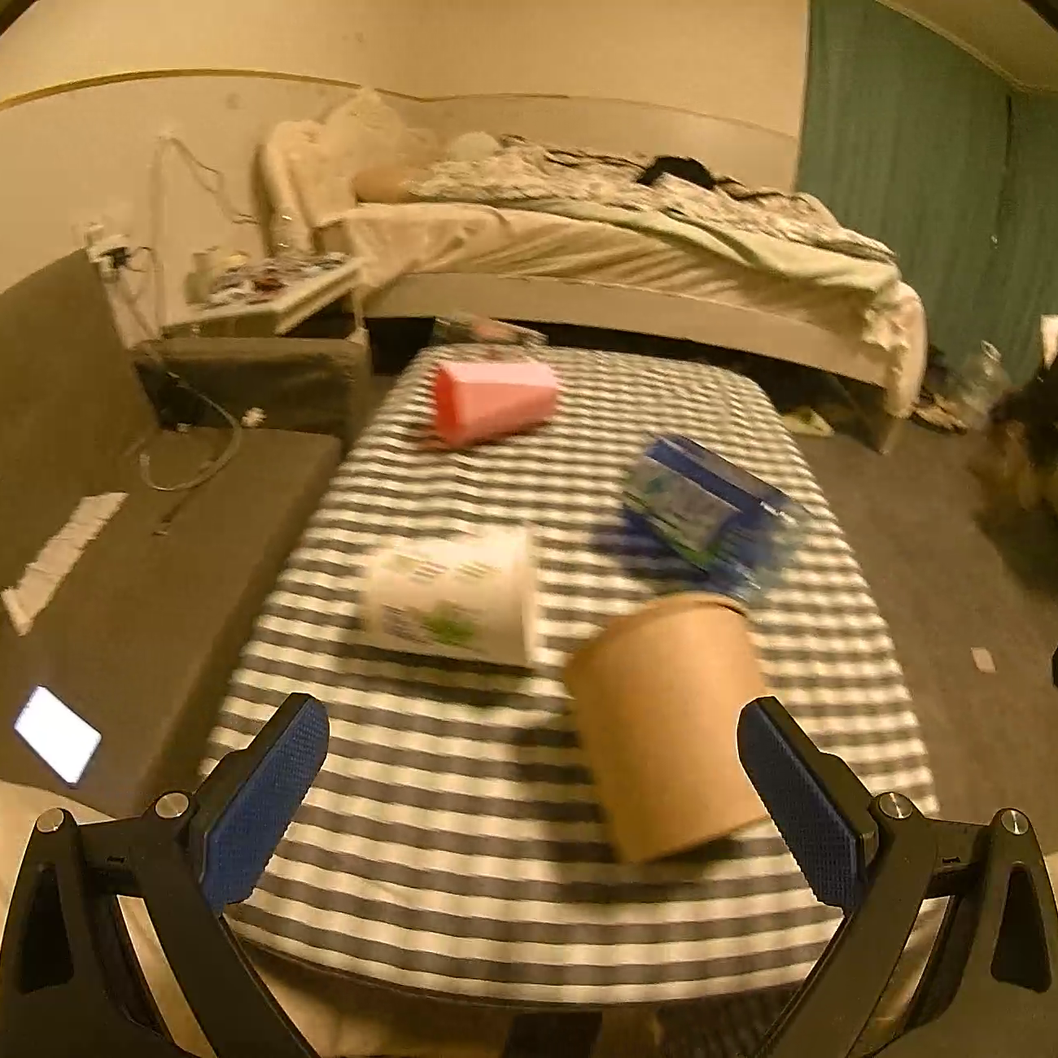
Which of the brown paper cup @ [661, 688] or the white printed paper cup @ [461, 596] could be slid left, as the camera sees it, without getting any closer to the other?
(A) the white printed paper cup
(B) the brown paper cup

A

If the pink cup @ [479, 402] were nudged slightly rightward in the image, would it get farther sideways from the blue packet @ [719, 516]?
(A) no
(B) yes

A

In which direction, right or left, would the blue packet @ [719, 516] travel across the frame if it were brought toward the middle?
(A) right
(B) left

B

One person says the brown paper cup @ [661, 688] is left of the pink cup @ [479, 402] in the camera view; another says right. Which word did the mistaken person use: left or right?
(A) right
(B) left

B

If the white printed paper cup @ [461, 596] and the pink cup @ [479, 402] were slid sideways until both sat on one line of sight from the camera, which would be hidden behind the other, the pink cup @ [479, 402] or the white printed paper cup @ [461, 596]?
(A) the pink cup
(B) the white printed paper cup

A

